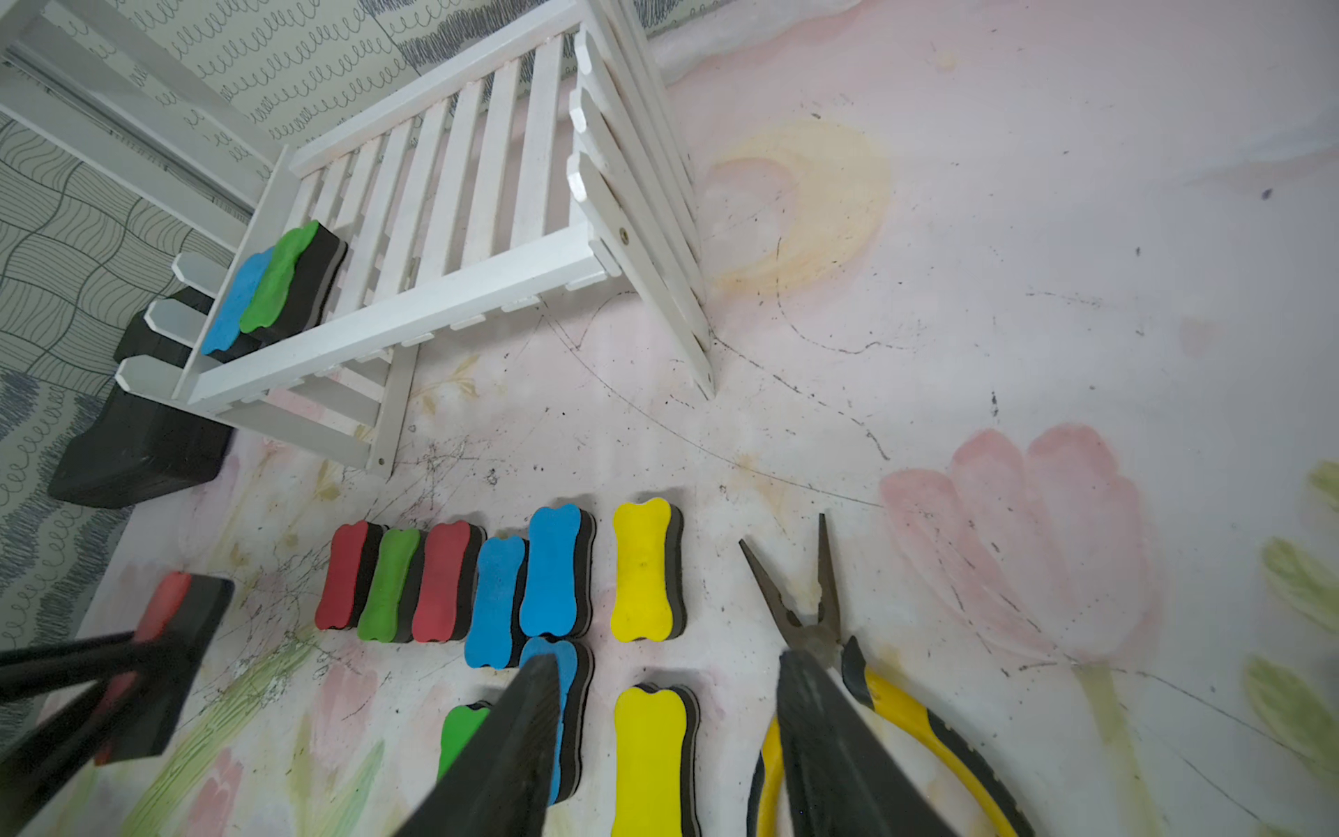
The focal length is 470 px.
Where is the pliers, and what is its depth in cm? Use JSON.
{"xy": [872, 690], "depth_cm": 20.4}
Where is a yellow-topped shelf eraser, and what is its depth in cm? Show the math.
Pixel: (648, 527)
Edges: (617, 570), (680, 569)
Size in pixels = √((680 − 617)² + (570 − 569)²) = 63 px
True size ≈ 3.5 cm
Depth = focal length × true size / size in pixels = 470 × 3.5 / 63 = 26.1 cm
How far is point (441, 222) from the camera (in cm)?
25.8
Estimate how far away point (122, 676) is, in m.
0.199
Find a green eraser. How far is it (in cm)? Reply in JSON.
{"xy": [453, 727], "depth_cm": 26.7}
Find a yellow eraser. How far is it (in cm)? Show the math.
Pixel: (653, 713)
Edges: (616, 760), (692, 760)
Size in pixels = 692 − 616 = 76 px
True size ≈ 3.7 cm
Depth = focal length × true size / size in pixels = 470 × 3.7 / 76 = 22.9 cm
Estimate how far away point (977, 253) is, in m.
0.274
